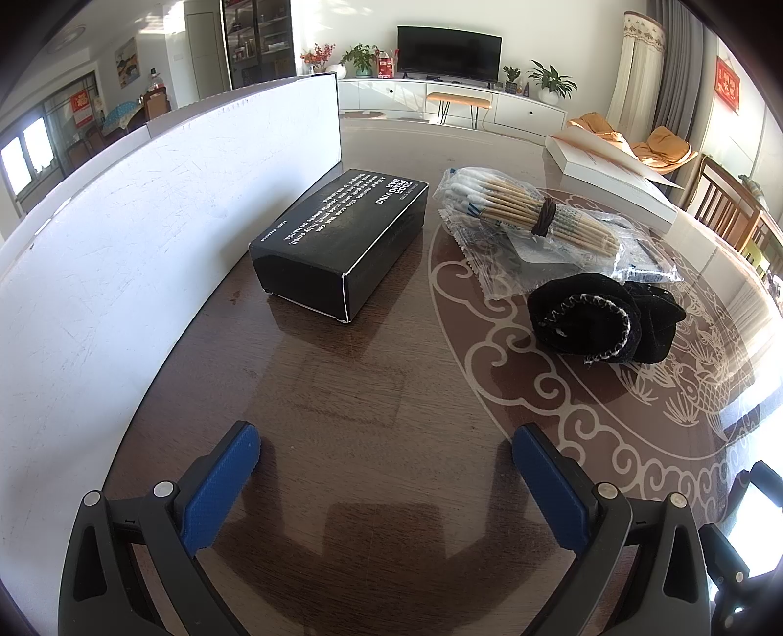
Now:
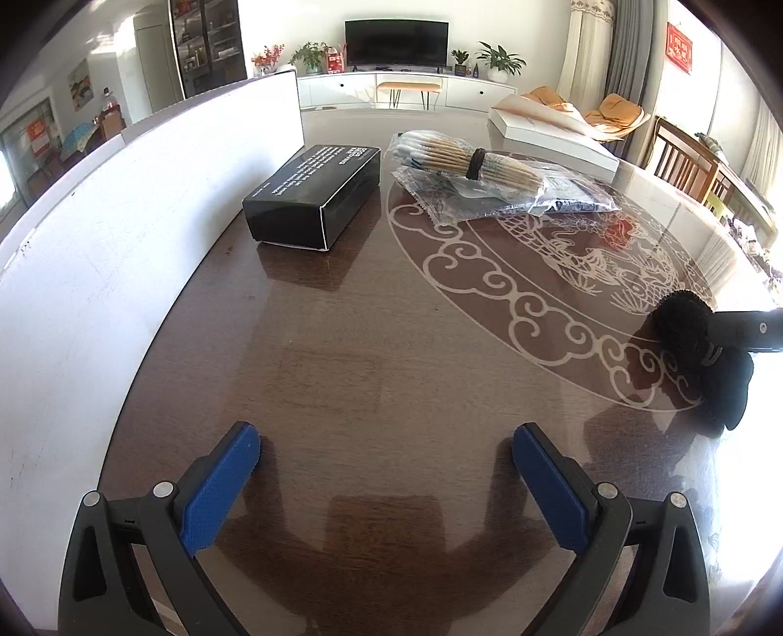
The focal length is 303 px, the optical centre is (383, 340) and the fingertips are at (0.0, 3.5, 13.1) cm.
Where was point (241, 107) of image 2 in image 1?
[271, 112]
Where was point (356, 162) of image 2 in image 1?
[396, 203]
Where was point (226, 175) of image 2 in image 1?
[239, 200]
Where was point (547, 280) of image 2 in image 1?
[605, 387]
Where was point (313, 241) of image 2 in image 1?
[333, 310]
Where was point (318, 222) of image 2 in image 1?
[340, 293]
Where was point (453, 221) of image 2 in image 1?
[507, 293]
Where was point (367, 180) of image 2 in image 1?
[409, 226]
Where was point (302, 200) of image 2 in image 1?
[321, 260]
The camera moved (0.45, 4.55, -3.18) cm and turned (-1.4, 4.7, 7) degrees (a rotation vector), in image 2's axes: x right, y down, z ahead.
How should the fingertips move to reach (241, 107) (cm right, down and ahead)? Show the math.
Same point in image 1: (271, 112)
Lens distortion: too large to triangulate
Estimated depth ≈ 16.9 cm
Right of the camera ≈ -11.4 cm
Down from the camera ≈ -18.7 cm
Offset = (right, down, depth) - fingertips = (-11.4, -18.7, 16.9) - (0.0, 3.5, 13.1) = (-11.4, -22.2, 3.8) cm
Would closing now pinch that exact spot? no
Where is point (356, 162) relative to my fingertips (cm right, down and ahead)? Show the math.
Same point in image 1: (396, 203)
Lens distortion: too large to triangulate
Estimated depth ≈ 18.6 cm
Right of the camera ≈ -1.9 cm
Down from the camera ≈ -12.5 cm
Offset = (right, down, depth) - fingertips = (-1.9, -12.5, 18.6) - (0.0, 3.5, 13.1) = (-1.9, -16.0, 5.5) cm
Would closing now pinch that exact spot? no
